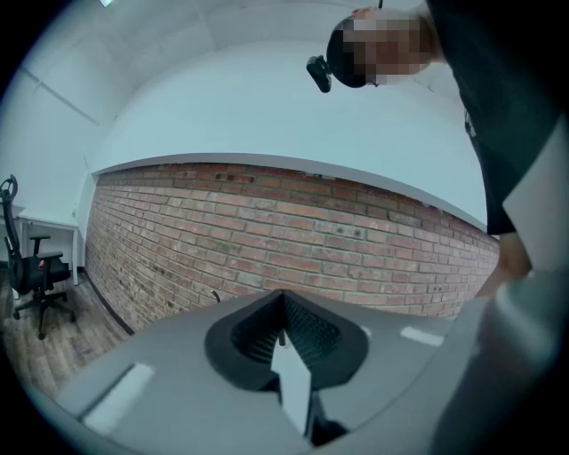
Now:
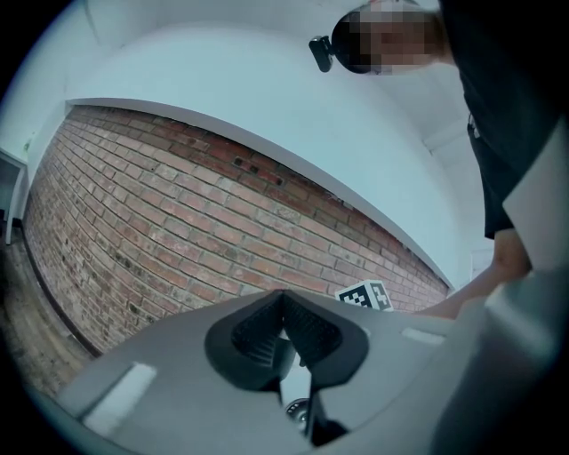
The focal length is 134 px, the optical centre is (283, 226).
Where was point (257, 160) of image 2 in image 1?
[231, 169]
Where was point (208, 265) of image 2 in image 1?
[211, 260]
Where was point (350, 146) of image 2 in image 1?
[303, 119]
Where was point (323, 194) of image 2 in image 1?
[296, 175]
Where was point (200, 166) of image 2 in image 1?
[194, 190]
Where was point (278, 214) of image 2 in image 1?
[256, 207]
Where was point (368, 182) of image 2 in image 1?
[332, 145]
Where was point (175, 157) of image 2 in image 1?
[178, 189]
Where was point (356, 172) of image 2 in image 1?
[313, 142]
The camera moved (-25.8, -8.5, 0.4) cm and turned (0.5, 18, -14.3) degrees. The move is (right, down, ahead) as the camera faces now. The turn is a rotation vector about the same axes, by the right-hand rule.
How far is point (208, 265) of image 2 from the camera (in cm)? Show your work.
Match in image 1: (211, 260)
Lens distortion: too large to triangulate
Depth by eye ≈ 44.0 cm
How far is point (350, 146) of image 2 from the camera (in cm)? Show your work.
Match in image 1: (303, 119)
Lens distortion: too large to triangulate
Depth by eye ≈ 51.5 cm
